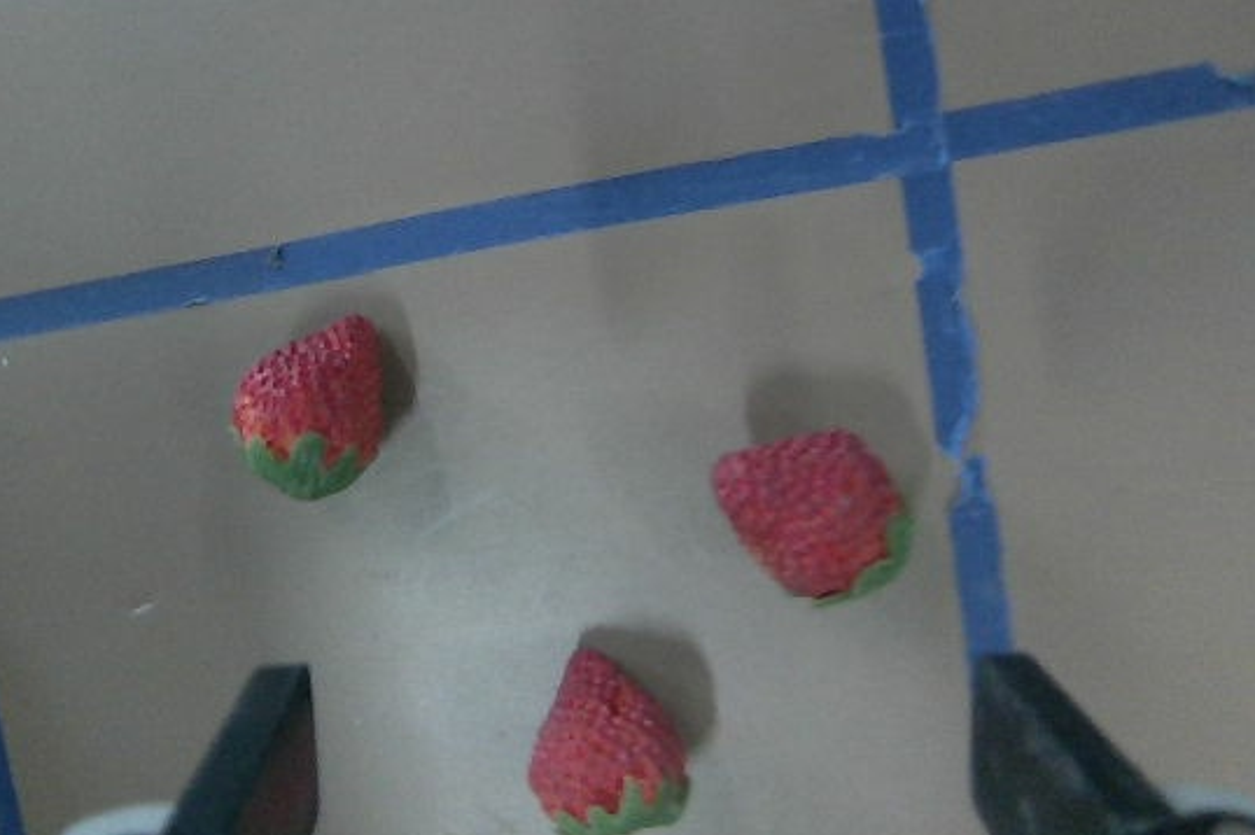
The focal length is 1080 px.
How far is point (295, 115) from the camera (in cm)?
23.6
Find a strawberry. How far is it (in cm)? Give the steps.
Position in the image: (610, 752)
Endpoints: (543, 729), (687, 789)
Span in pixels = √((687 - 543)² + (789 - 729)²) = 156 px
Physical span ≈ 3.1 cm
Depth = focal length · physical span / span in pixels = 1080 · 3.1 / 156 = 21.5 cm
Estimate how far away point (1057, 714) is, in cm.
12.6
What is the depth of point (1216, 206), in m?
0.205
